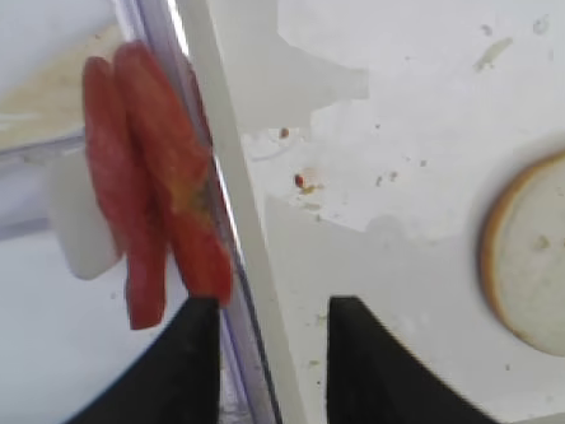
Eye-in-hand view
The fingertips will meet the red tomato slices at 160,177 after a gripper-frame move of 0.035 m left, 0.004 m up and 0.085 m forward.
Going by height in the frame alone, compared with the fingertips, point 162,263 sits higher.
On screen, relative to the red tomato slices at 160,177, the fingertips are lower.
